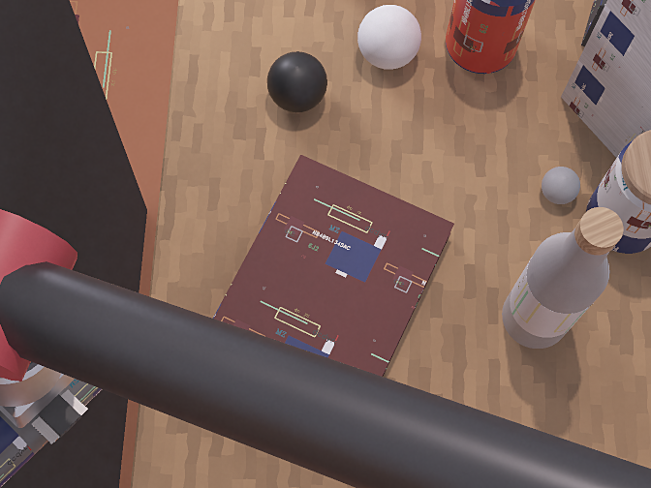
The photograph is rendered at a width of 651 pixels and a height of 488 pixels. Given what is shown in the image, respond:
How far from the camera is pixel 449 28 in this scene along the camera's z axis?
104.2cm

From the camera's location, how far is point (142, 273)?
1971 mm

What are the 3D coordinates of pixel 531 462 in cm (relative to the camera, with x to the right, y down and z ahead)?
(8.7, 9.2, 46.3)

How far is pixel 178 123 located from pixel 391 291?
265 millimetres

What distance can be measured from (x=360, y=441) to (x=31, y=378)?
257 millimetres

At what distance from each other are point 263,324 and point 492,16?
0.336 m

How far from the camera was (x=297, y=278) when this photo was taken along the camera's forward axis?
964 millimetres

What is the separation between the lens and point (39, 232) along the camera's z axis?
0.576m

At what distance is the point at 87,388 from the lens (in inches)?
33.08

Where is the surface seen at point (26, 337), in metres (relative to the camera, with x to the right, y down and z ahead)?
(-0.152, 0.048, 0.555)

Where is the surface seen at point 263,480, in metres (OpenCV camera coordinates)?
(-0.052, 0.202, 0.931)

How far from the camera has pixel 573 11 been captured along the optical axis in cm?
109.0

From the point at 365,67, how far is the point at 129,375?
59.8 centimetres

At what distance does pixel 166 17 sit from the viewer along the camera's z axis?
2.146 metres

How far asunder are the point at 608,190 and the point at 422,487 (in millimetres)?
524

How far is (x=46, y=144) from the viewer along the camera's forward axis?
1258mm

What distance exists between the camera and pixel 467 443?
1.550ft

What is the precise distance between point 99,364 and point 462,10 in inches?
22.45
